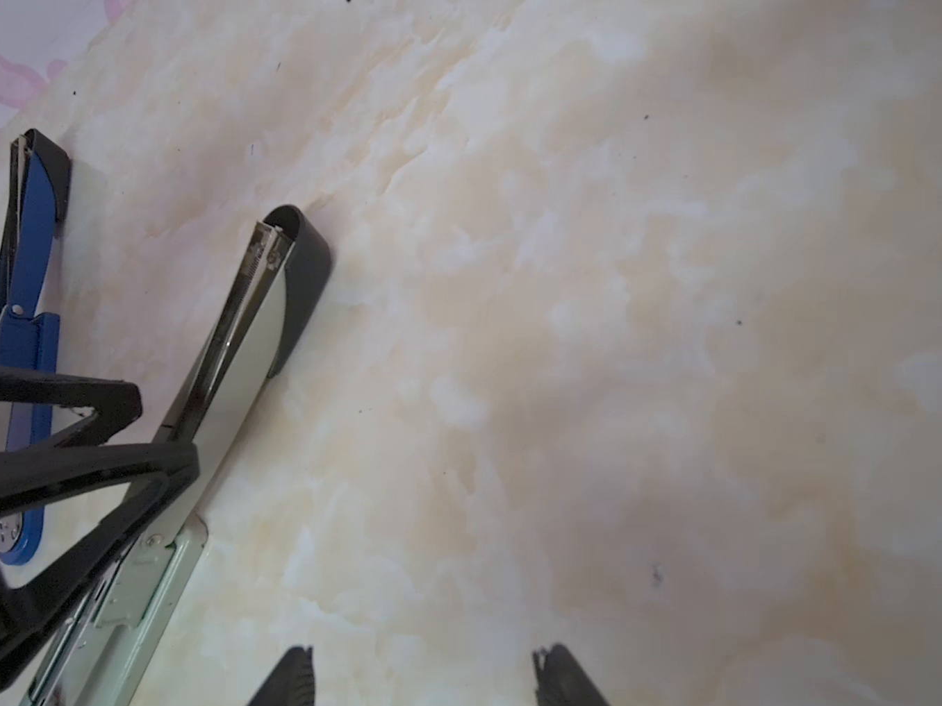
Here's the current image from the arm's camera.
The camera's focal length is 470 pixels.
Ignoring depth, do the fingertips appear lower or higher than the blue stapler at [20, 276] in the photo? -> The fingertips are lower in the photo.
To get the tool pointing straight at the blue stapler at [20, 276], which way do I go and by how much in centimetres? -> Slide 26.3 cm to the left and 2.1 cm up.
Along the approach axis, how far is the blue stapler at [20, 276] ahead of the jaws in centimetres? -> Roughly 25.3 cm ahead of the tips.
